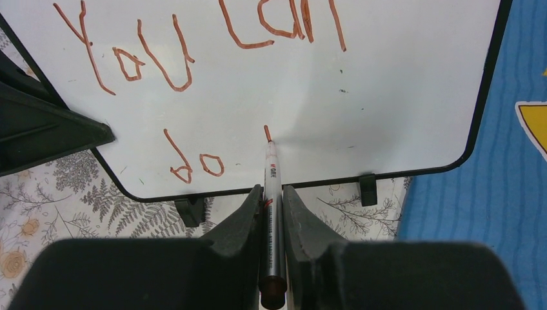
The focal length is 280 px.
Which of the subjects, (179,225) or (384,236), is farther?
(179,225)

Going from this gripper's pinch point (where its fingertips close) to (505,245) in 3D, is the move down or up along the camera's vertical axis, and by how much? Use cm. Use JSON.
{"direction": "down", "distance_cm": 4.7}

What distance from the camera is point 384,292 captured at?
1.21 inches

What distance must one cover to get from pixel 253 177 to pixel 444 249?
21.0 centimetres

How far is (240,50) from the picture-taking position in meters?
0.177

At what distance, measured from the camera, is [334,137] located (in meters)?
0.208

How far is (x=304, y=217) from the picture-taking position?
0.325 ft

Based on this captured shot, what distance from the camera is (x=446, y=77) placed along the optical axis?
177mm

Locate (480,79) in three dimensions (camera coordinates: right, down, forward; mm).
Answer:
(130, -50, 176)

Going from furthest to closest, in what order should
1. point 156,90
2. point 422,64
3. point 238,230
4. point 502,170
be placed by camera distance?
point 502,170
point 156,90
point 422,64
point 238,230

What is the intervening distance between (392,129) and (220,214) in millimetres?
172

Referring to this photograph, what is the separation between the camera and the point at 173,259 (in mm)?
33

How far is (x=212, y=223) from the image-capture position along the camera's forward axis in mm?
270

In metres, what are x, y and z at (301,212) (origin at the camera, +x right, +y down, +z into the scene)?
(0.009, 0.020, 0.105)

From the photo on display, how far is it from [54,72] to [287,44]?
0.539ft

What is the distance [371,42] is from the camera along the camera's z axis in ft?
0.554

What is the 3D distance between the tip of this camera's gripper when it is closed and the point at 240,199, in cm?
13.0

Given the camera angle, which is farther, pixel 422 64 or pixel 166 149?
pixel 166 149

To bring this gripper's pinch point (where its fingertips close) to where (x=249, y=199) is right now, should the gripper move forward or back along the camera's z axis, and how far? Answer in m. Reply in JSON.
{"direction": "back", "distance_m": 0.029}

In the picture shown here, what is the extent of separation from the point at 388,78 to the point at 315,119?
55mm

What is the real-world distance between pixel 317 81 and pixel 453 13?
86mm

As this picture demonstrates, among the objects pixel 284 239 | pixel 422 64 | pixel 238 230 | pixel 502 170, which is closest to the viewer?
pixel 238 230

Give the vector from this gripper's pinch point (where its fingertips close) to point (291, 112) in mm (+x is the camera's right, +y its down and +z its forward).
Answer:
(12, -51, 50)

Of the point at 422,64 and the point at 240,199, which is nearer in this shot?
the point at 422,64

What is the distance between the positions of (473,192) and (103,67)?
296mm

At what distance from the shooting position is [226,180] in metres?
0.244

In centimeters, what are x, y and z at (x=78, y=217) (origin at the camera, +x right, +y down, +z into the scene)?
(-21.4, 6.4, 29.8)
